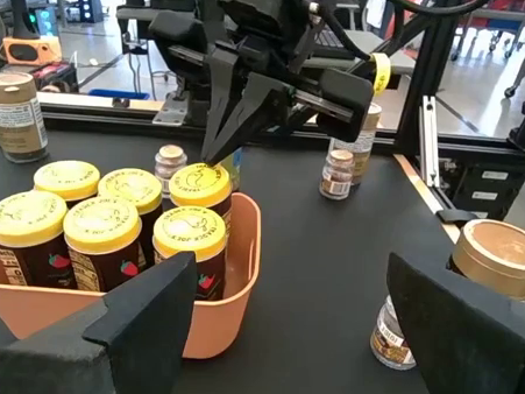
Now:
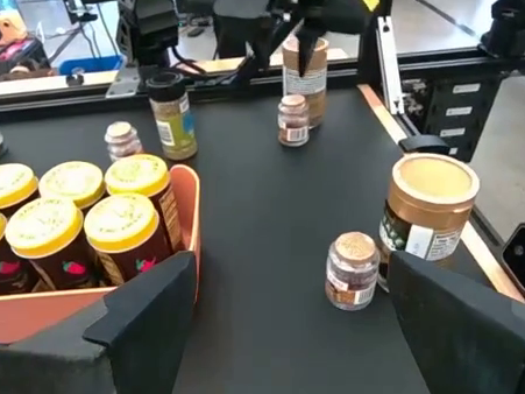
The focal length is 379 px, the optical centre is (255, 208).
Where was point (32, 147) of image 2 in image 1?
[73, 156]
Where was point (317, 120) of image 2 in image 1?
[357, 179]
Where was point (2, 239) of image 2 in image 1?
[63, 230]
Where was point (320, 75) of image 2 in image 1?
[369, 136]
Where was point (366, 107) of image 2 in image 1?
[402, 176]
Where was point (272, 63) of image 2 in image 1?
[310, 121]
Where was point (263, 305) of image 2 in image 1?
[305, 350]
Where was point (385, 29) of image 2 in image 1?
[429, 107]
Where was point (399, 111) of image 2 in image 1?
[435, 184]
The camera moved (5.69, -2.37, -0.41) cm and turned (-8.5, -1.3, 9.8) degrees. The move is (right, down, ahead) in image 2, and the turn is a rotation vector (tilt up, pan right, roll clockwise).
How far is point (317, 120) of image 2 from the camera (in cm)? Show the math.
Same point in image 1: (357, 179)
Lens distortion: small
Corrected for the turn = (357, 179) rotated by (8.5, 1.3, -9.8) degrees = (358, 103)
Parallax in x = 358 − 317 = 41 px
Pixels from centre = 358 − 255 = 103 px
Depth = (focal length × move right − pixels from centre × move ahead) / parallax = (379 × 5.69 − 103 × (-0.41)) / 41 = (2156.51 − (-42.23)) / 41 = 2198.74 / 41 = 53.6 cm
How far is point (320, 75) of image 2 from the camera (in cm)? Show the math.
Same point in image 1: (369, 136)
Lens distortion: small
Corrected for the turn = (369, 136) rotated by (8.5, 1.3, -9.8) degrees = (364, 55)
Parallax in x = 364 − 320 = 44 px
Pixels from centre = 364 − 255 = 109 px
Depth = (focal length × move right − pixels from centre × move ahead) / parallax = (379 × 5.69 − 109 × (-0.41)) / 44 = (2156.51 − (-44.69)) / 44 = 2201.2 / 44 = 50.0 cm
